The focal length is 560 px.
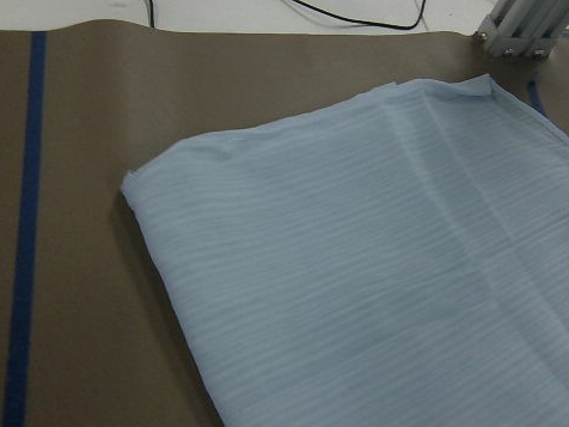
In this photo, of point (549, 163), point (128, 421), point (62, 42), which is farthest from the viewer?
point (549, 163)

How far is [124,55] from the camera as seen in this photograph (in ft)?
1.34

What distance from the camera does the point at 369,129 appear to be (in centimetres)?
40.3

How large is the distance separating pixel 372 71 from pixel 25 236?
287 mm

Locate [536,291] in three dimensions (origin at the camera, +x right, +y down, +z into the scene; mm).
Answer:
(173, 53, 375)

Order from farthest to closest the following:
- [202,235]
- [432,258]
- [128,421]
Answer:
[432,258] → [202,235] → [128,421]

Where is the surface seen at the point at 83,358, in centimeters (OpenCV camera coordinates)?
(-10.7, 7.7, 30.4)

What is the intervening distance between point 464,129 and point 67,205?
0.963 ft

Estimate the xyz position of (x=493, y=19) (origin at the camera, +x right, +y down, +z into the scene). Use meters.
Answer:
(0.181, -0.168, 0.472)

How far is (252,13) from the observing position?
61.8 centimetres

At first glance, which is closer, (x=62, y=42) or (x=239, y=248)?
(x=239, y=248)

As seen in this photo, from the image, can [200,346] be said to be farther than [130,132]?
No

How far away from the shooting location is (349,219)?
0.37 metres

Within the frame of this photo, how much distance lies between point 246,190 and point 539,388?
220mm

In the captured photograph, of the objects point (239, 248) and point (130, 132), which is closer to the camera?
point (239, 248)

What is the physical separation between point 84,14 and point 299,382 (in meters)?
0.44

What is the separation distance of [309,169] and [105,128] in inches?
5.48

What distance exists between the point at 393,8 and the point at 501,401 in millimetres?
497

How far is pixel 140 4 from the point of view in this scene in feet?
1.94

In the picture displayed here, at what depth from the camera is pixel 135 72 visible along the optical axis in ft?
1.33

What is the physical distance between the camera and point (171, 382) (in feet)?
1.00

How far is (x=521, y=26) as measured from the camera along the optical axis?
1.506 feet

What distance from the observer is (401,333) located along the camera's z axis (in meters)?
0.34
